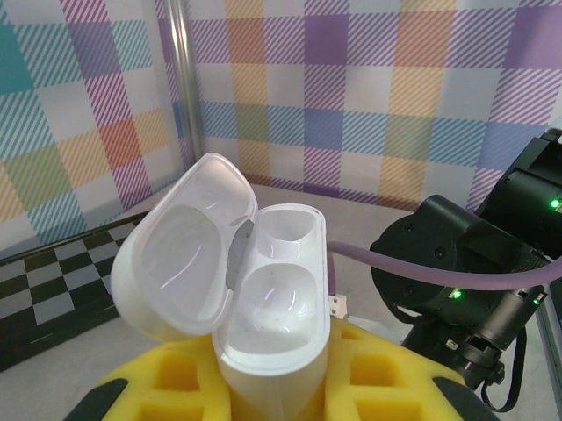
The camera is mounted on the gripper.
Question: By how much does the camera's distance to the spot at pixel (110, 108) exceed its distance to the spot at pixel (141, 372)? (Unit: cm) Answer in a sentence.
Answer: The range offset of the spot at pixel (110, 108) beyond the spot at pixel (141, 372) is 60.6 cm.

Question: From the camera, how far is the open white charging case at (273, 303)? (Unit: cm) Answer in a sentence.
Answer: The open white charging case at (273, 303) has a depth from the camera of 6.8 cm.

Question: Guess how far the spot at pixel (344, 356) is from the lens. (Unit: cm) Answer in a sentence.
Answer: The camera sees the spot at pixel (344, 356) at a depth of 6.5 cm.

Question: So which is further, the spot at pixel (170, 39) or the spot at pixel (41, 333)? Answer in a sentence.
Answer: From the camera's viewpoint, the farther of the spot at pixel (170, 39) and the spot at pixel (41, 333) is the spot at pixel (170, 39).

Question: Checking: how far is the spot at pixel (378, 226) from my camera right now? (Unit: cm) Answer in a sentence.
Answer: Looking through the camera, the spot at pixel (378, 226) is about 62.5 cm away.

